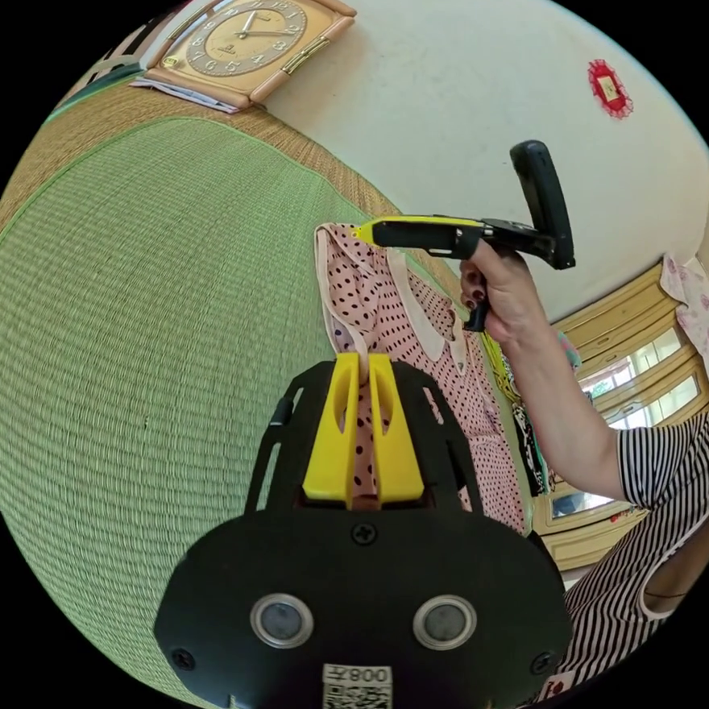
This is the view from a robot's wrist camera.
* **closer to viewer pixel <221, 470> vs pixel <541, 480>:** Pixel <221, 470>.
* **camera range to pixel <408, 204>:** 63.6 centimeters.
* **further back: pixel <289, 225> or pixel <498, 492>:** Pixel <498, 492>.
